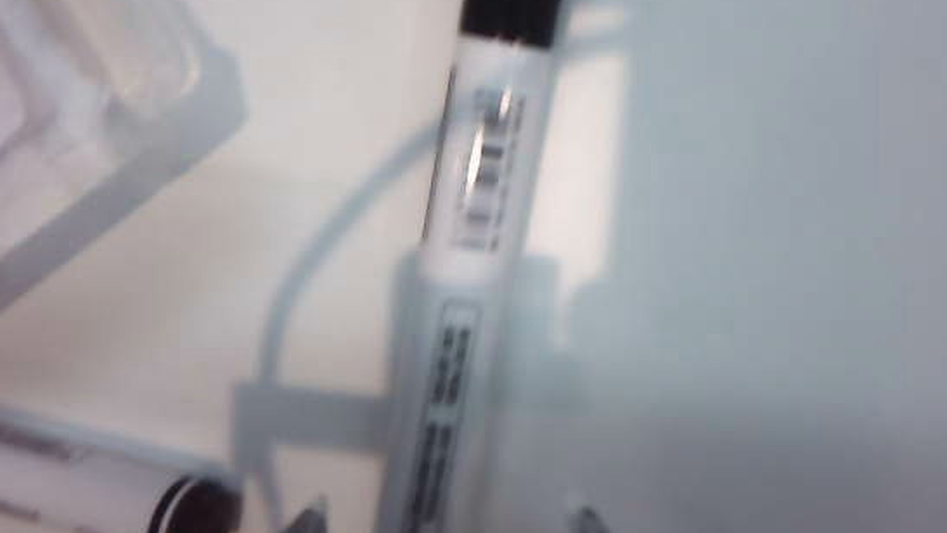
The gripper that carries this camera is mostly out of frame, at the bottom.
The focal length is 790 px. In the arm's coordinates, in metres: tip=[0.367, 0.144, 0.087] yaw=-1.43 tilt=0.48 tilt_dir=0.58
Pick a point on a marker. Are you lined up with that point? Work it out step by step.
Marker: at (25, 473)
Where the gripper would land: (531, 402)
Gap right in the picture ~ -0.096 m
Gap up in the picture ~ -0.020 m
Picture right, in the arm's axes = (cos(yaw), sin(yaw)) = (cos(-1.43), sin(-1.43)) = (0.140, -0.990)
Picture up, in the arm's axes = (-sin(yaw), cos(yaw)) = (0.990, 0.140)
Move = gap right * picture right + gap up * picture up = -0.096 * (0.140, -0.990) + (-0.020) * (0.990, 0.140) = (-0.033, 0.092) m
Target = tip + move = (0.367, 0.144) + (-0.033, 0.092) = (0.334, 0.236) m
Distance to move = sqrt((-0.033)**2 + 0.092**2) = 0.098 m
Lined up (within 0.02 m)? 0.098 >= 0.02, so no
